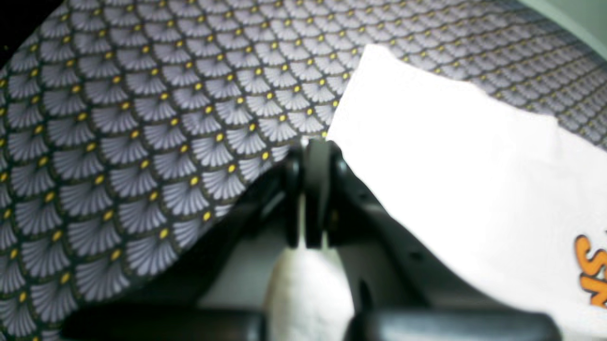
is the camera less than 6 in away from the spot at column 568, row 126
no

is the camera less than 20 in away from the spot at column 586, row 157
yes

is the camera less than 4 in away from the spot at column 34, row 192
no

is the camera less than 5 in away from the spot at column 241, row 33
no

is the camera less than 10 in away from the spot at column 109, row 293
yes

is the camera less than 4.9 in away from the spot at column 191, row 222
no

